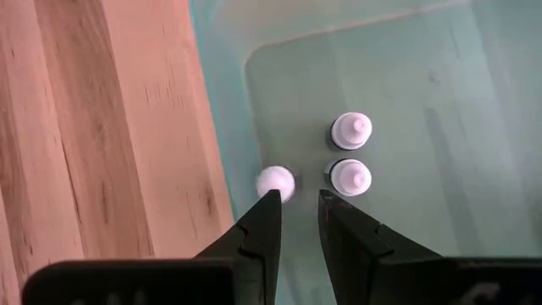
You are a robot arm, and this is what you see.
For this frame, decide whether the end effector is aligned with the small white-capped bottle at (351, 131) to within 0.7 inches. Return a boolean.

False

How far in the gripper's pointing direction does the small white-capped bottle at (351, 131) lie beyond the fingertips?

1.2 inches or so.

